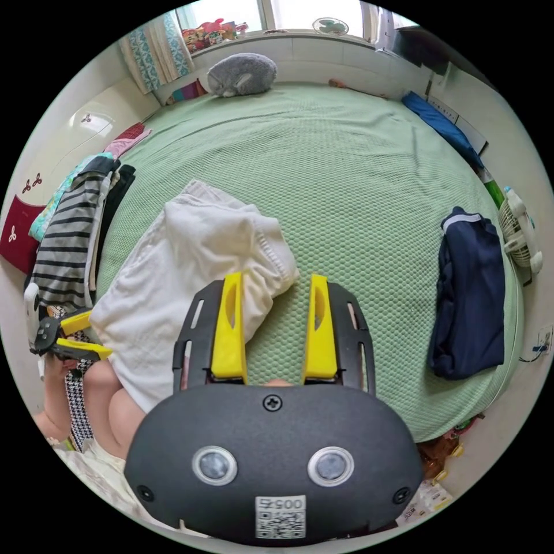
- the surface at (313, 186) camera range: 24.1 cm
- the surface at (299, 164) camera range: 26.3 cm
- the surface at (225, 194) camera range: 25.8 cm
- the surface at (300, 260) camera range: 20.7 cm
